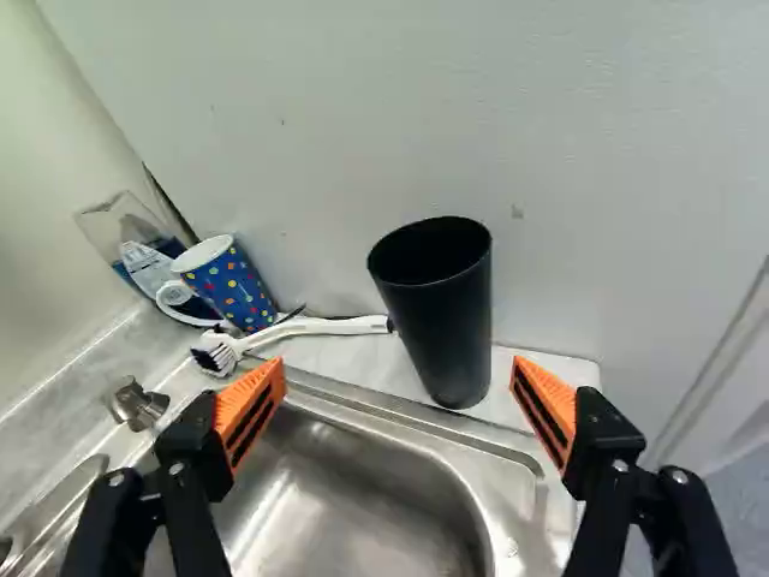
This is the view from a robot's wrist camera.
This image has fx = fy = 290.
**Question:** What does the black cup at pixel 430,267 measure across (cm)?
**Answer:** 7.4 cm

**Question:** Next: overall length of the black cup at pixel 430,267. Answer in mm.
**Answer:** 161 mm

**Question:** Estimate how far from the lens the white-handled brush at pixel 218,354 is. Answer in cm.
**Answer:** 38.4 cm

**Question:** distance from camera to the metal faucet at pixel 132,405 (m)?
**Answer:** 0.362 m

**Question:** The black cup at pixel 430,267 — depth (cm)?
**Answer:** 25.2 cm

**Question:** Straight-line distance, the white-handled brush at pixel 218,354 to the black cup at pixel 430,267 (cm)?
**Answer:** 31.7 cm

